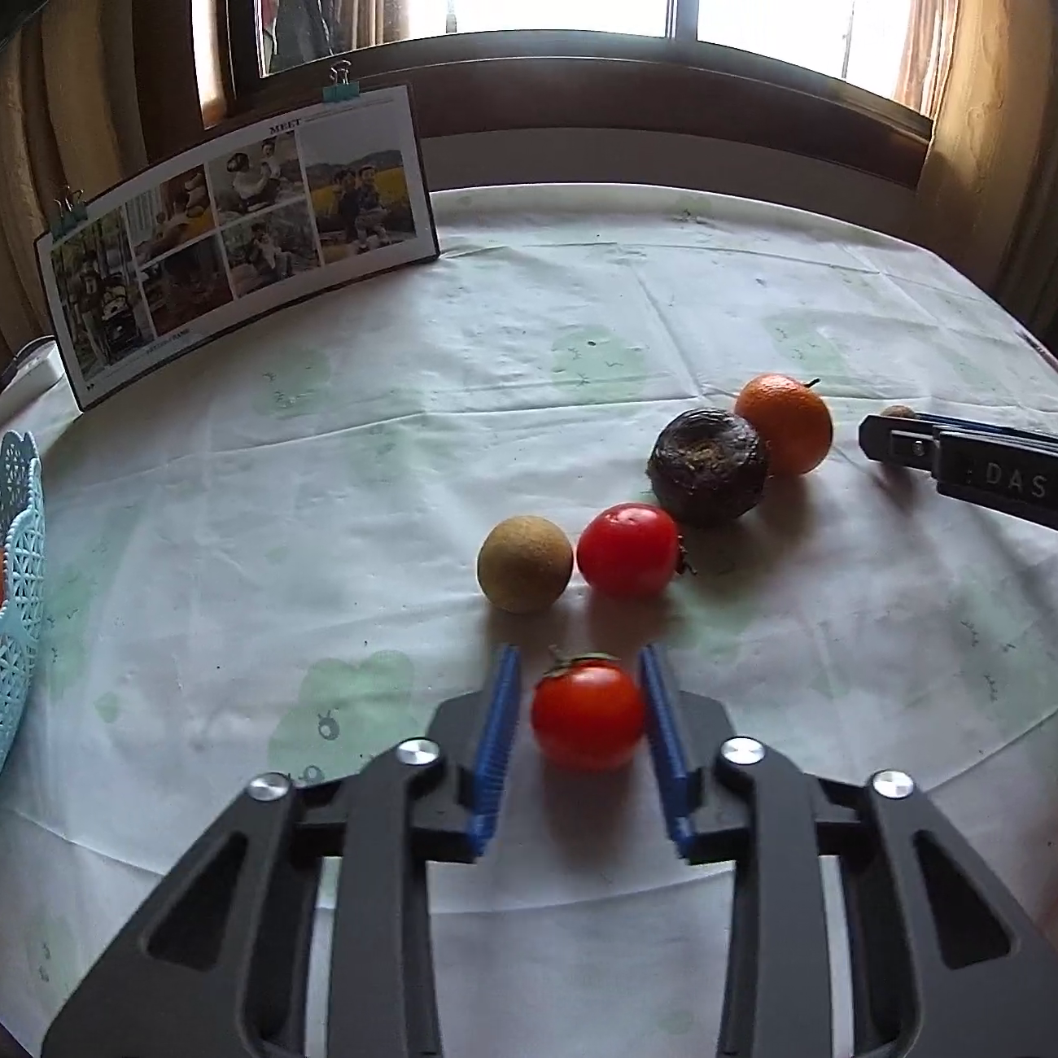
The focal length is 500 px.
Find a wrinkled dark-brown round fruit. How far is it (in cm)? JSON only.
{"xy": [710, 461], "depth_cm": 15.2}
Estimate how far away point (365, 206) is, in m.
0.264
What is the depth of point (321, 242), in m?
0.262
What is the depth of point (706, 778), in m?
0.074
